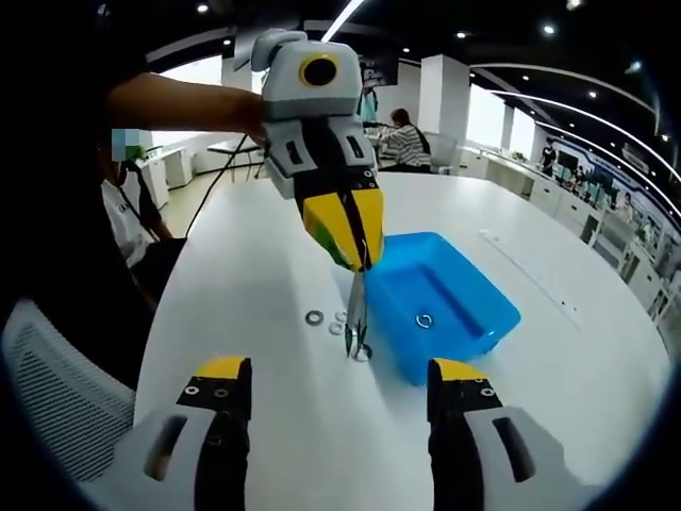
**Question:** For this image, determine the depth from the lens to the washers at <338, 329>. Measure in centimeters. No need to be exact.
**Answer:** 22

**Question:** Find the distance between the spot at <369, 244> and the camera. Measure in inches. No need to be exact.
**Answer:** 5

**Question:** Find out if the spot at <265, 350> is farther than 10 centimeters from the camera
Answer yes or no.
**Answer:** yes

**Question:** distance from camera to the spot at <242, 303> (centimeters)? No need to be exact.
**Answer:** 24

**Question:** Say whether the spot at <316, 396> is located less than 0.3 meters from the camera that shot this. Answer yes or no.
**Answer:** yes

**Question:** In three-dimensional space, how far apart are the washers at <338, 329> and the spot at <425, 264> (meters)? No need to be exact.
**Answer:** 0.16

